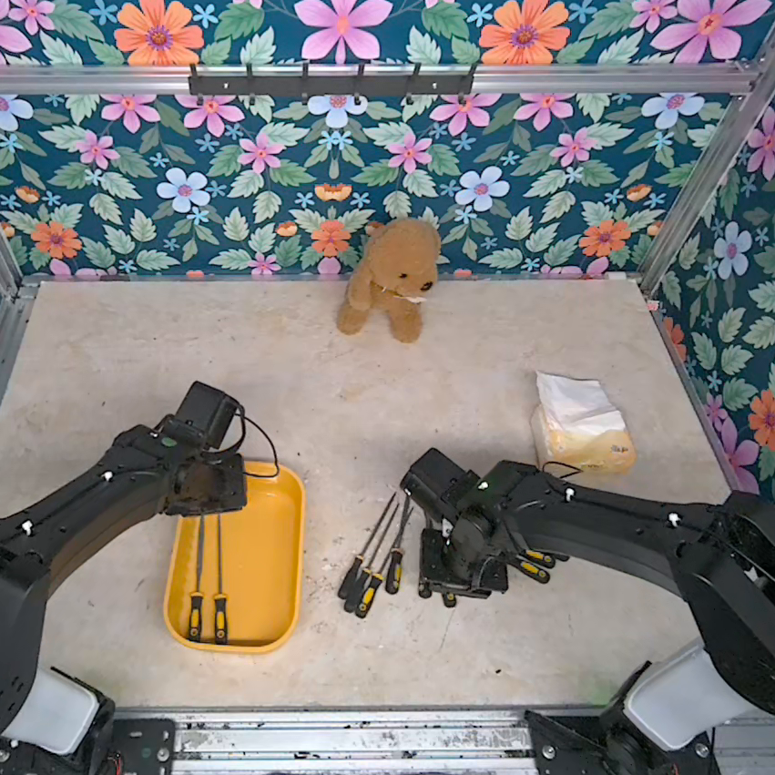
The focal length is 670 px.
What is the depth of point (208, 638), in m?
0.832
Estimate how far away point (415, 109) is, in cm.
101.4
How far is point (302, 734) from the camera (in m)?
0.779
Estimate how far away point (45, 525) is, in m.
0.505
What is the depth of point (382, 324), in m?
1.154
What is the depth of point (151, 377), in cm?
110.1
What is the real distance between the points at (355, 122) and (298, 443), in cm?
50.0
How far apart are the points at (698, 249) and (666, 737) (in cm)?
80.8
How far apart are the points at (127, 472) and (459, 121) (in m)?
0.745
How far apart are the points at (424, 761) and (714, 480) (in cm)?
58.8
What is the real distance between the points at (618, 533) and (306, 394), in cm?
59.9
